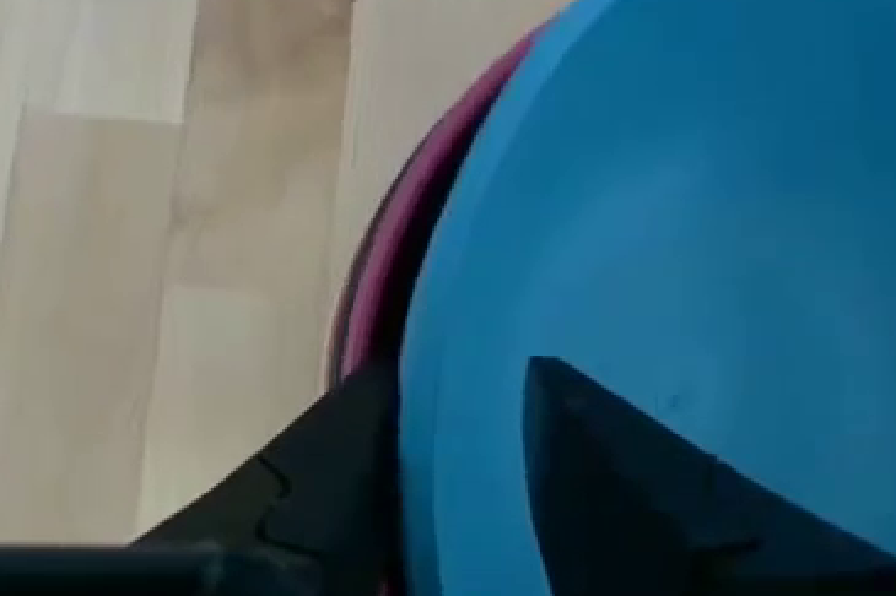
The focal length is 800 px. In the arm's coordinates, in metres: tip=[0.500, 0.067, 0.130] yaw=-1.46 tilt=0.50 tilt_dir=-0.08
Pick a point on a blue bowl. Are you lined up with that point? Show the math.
Blue bowl: pixel (806, 212)
Going straight down, the gripper lands at: (381, 382)
Error right in the image ≈ 0.074 m
Error up in the image ≈ 0.034 m
Image right, in the arm's axes = (cos(yaw), sin(yaw)) = (cos(-1.46), sin(-1.46)) = (0.111, -0.994)
Image up, in the arm's axes = (-sin(yaw), cos(yaw)) = (0.994, 0.111)
Move = error right × image right + error up × image up = 0.074 × (0.111, -0.994) + 0.034 × (0.994, 0.111) = (0.042, -0.070) m
Target = tip + move = (0.500, 0.067) + (0.042, -0.070) = (0.542, -0.003) m
Length of the move = √(0.042² + (-0.070)²) = 0.082 m
Lined up (within 0.02 m)? 0.082 ≥ 0.02, so no
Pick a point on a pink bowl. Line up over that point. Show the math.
Pink bowl: pixel (396, 244)
Going straight down, the gripper lands at: (381, 382)
Error right in the image ≈ -0.009 m
Error up in the image ≈ 0.022 m
Image right, in the arm's axes = (cos(yaw), sin(yaw)) = (cos(-1.46), sin(-1.46)) = (0.111, -0.994)
Image up, in the arm's axes = (-sin(yaw), cos(yaw)) = (0.994, 0.111)
Move = error right × image right + error up × image up = -0.009 × (0.111, -0.994) + 0.022 × (0.994, 0.111) = (0.021, 0.011) m
Target = tip + move = (0.500, 0.067) + (0.021, 0.011) = (0.521, 0.078) m
Length of the move = √(0.021² + 0.011²) = 0.024 m
Lined up to begin with (within 0.02 m)? 0.024 ≥ 0.02, so no
